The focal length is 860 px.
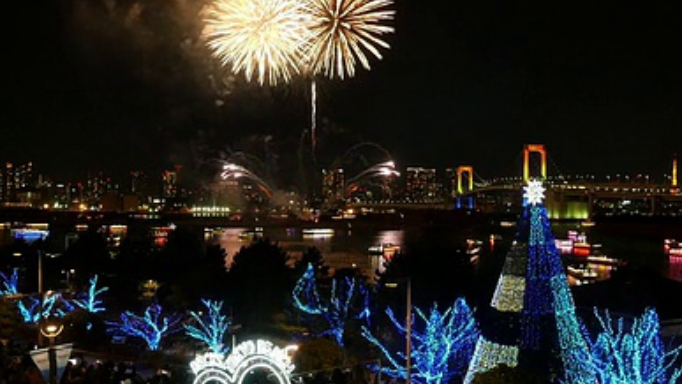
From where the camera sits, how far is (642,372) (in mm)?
14013

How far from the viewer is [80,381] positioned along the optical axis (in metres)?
11.0

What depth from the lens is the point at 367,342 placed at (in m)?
21.0

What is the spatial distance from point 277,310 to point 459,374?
29.7ft

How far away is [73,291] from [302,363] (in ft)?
51.9

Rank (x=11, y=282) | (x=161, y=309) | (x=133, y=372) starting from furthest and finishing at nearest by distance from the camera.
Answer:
1. (x=11, y=282)
2. (x=161, y=309)
3. (x=133, y=372)

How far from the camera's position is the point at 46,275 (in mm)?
34593

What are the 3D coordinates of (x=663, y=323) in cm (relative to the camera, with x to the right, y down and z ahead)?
(773, 315, 2035)

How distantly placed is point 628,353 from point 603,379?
1.68 meters

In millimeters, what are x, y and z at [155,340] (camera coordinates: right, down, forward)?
(-4297, 3463, 19856)

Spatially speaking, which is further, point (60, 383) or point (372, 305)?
point (372, 305)

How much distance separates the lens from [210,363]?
31.8 ft

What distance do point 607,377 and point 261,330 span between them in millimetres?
11738

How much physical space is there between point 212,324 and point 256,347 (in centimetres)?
1107

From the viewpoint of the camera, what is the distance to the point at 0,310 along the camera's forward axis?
19910mm

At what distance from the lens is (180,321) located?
22.4 meters

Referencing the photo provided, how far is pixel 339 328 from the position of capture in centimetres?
2223

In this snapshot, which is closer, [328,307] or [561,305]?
[561,305]

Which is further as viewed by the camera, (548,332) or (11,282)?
(11,282)

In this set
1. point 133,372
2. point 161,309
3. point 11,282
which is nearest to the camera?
point 133,372

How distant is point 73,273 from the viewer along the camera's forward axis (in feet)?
107

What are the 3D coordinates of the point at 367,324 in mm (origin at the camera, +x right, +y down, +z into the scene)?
(727, 3657, 23424)

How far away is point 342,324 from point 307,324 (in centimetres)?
104
